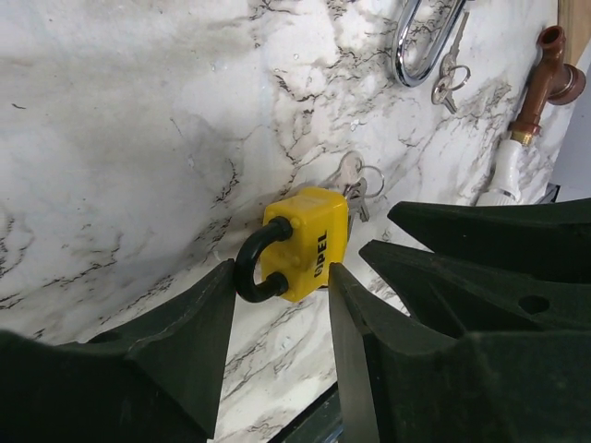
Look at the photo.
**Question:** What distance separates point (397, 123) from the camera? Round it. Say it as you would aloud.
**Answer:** twenty-three centimetres

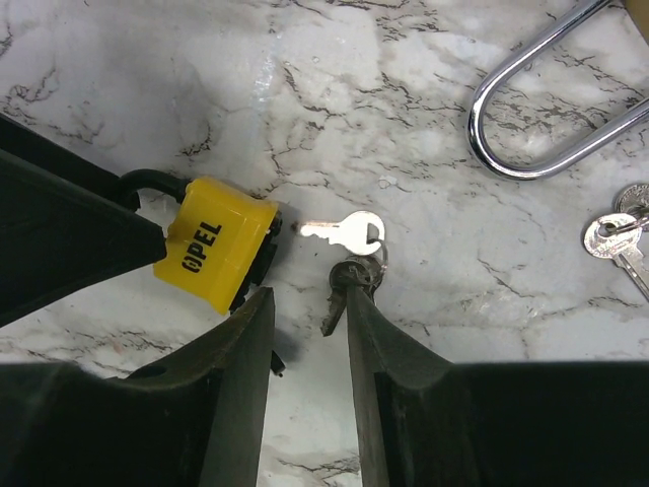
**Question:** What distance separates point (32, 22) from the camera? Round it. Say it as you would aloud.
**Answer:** seventeen centimetres

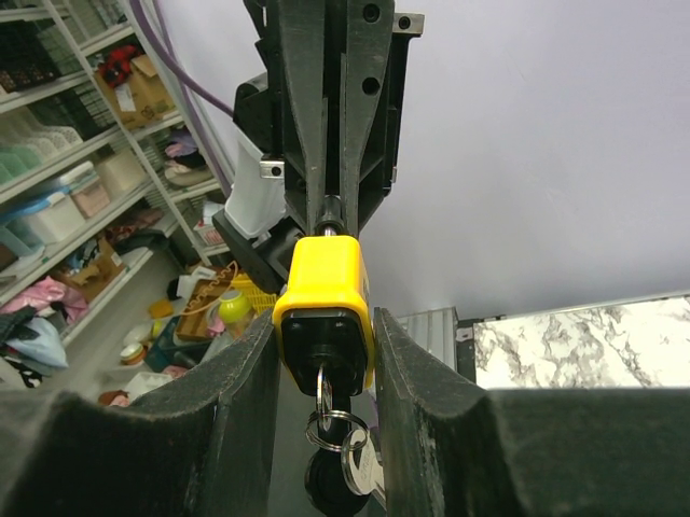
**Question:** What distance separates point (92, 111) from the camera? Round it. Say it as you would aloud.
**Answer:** two hundred forty centimetres

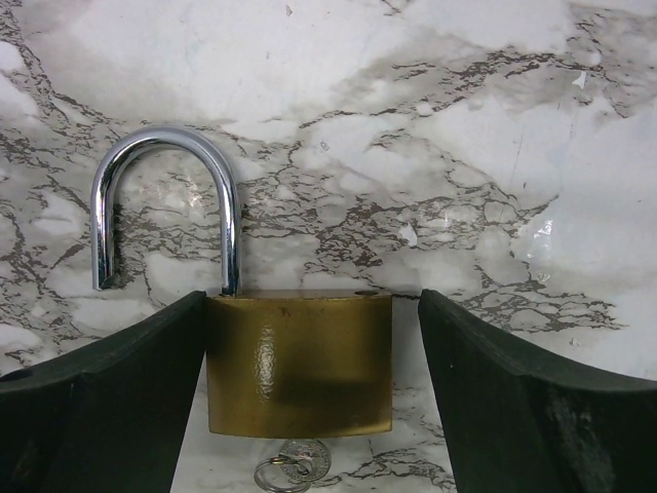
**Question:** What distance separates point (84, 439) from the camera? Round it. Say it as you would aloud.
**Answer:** eight centimetres

